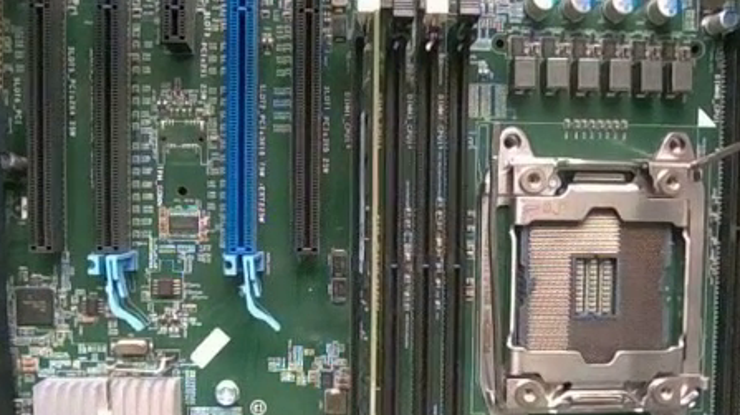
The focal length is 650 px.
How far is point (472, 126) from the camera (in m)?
0.215
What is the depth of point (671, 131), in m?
0.219
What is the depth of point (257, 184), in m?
0.212
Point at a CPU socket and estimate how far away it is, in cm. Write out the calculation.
Pixel: (591, 306)
Edges: (590, 160), (593, 411)
Apparent span = sqrt((593 - 590)^2 + (411 - 160)^2) = 251 px
True span: about 8.3 cm
Depth = focal length * true span / apparent span = 650 * 8.3 / 251 = 21.5 cm
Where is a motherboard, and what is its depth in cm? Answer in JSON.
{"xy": [360, 260], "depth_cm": 21.4}
